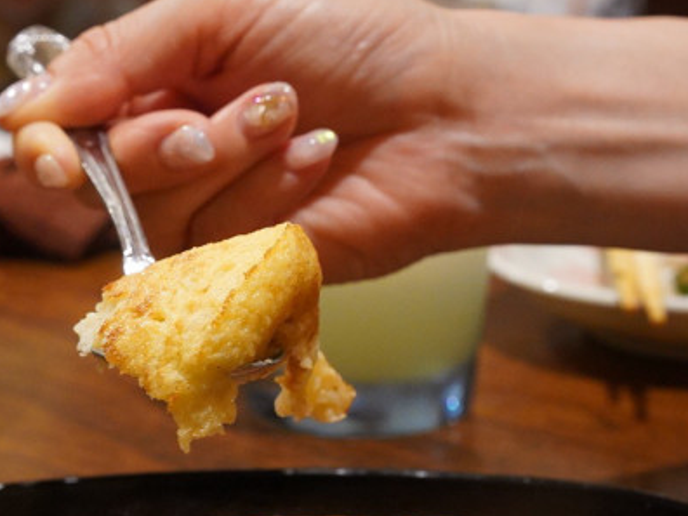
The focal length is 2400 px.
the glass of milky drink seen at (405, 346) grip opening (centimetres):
6.5
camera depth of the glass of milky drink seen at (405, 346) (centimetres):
65.8
